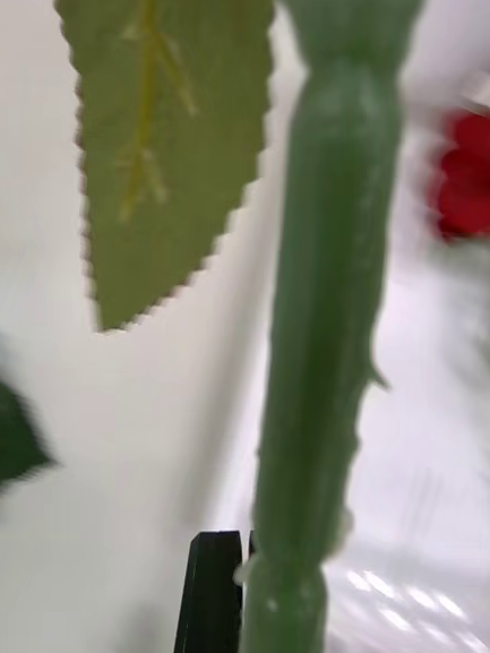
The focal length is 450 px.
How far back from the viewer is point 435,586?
0.269 m

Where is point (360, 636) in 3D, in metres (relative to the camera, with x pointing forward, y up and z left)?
(0.273, -0.191, -0.071)

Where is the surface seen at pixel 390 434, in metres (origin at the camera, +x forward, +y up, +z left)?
(0.270, -0.065, -0.088)

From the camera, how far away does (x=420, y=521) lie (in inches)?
10.61

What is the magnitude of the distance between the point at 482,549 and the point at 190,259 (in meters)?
0.250

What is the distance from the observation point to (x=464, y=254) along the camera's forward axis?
0.266m

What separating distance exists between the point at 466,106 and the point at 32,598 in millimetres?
415

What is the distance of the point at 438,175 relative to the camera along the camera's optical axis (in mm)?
263

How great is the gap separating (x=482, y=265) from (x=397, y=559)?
0.185 metres

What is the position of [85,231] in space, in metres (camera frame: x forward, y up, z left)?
(0.285, 0.062, 0.103)

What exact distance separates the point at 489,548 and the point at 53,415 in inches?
11.17

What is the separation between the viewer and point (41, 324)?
0.291 m

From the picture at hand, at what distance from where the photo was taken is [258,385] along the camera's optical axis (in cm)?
28.2

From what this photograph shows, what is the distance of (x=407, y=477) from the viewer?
0.270m

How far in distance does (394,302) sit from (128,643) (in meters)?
0.283

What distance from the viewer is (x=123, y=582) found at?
11.54 inches

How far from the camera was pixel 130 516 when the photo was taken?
291 mm

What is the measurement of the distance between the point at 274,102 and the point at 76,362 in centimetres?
20.9
